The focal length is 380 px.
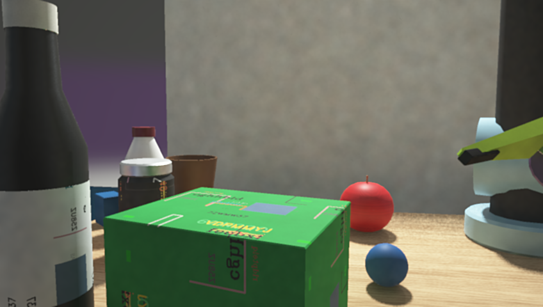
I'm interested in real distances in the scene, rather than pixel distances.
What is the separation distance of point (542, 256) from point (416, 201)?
0.380m

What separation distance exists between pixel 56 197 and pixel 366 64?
26.97 inches

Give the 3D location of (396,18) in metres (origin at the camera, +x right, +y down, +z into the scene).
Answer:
(0.254, -0.276, 0.782)

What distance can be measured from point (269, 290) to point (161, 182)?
0.244 meters

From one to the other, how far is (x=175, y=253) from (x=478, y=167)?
0.399m

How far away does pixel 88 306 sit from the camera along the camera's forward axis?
0.265 metres

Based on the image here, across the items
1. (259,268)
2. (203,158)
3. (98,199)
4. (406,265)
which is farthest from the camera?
(203,158)

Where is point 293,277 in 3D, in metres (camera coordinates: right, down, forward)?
(0.012, 0.068, 0.208)

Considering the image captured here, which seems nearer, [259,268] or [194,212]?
[259,268]

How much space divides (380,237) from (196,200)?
29.3cm

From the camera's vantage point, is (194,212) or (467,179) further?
(467,179)

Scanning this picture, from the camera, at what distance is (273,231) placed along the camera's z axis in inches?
9.08

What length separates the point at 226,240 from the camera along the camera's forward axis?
0.222 meters

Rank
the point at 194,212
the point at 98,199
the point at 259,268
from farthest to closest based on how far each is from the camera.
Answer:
the point at 98,199 → the point at 194,212 → the point at 259,268

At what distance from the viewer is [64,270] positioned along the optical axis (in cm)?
24.5

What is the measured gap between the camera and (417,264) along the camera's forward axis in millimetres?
418

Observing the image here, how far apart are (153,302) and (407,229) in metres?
0.399

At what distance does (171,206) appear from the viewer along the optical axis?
0.958 feet

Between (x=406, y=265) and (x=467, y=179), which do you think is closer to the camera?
(x=406, y=265)

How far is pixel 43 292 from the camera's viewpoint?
0.782ft

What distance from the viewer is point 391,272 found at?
34.5 cm

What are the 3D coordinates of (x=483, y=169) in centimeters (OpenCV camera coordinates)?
(26.2, 1.9, 47.3)

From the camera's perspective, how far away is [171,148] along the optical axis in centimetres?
87.5
